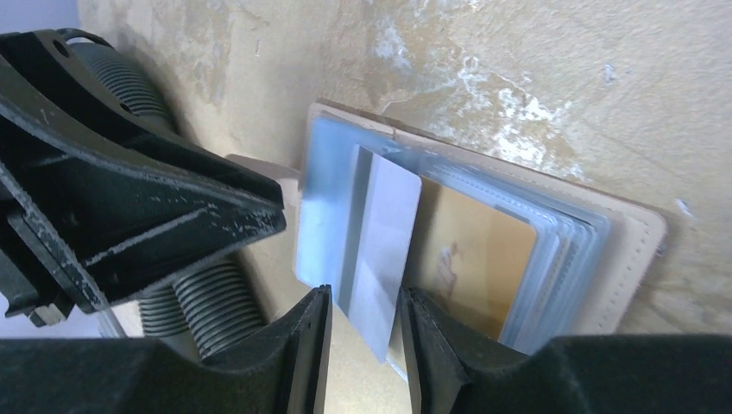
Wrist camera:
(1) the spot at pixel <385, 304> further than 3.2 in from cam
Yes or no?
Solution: yes
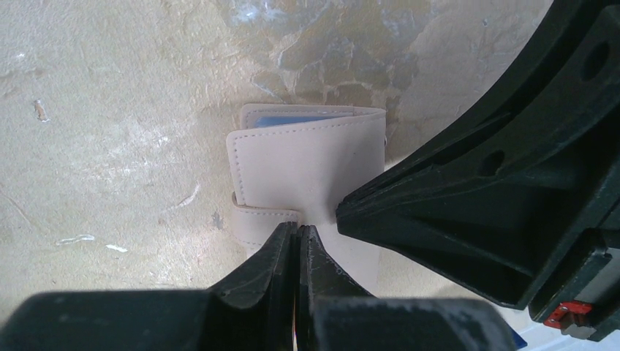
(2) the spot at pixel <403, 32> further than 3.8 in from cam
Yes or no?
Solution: yes
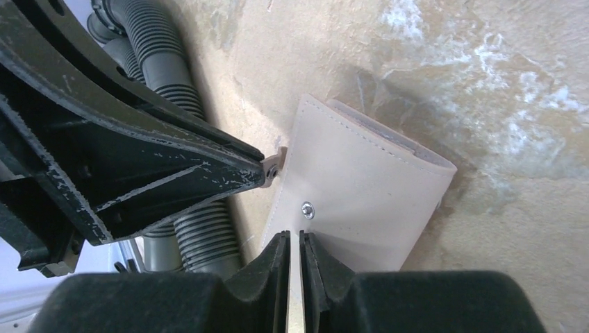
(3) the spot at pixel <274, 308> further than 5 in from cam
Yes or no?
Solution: no
